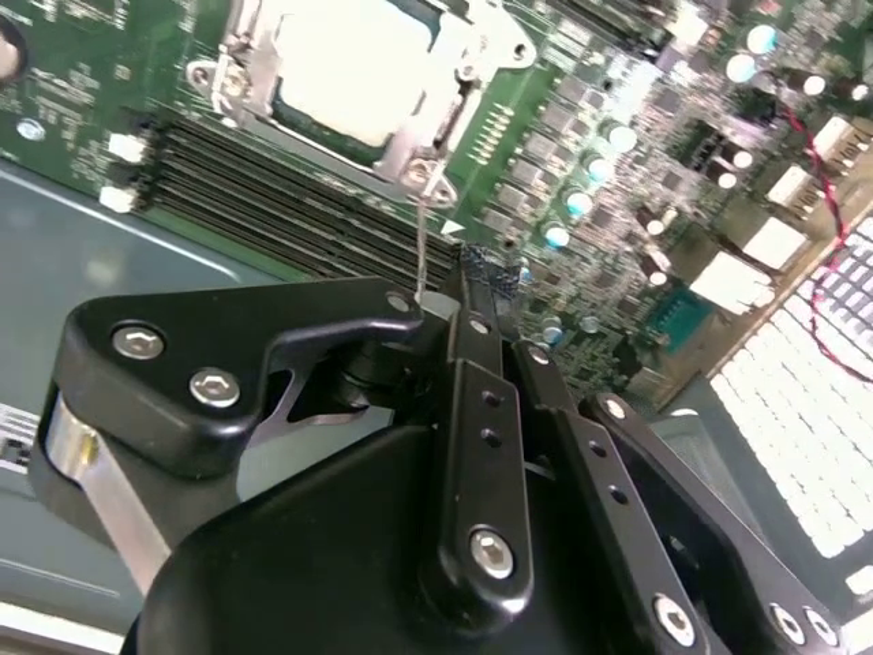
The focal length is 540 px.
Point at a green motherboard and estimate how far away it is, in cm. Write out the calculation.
Pixel: (610, 153)
Endpoints: (101, 200), (820, 200)
Span in pixels = 820 - 101 = 719 px
Physical span ≈ 25.1 cm
Depth = focal length · physical span / span in pixels = 540 · 25.1 / 719 = 18.9 cm
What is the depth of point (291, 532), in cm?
6.2
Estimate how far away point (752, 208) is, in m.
0.189
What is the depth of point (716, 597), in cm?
8.5
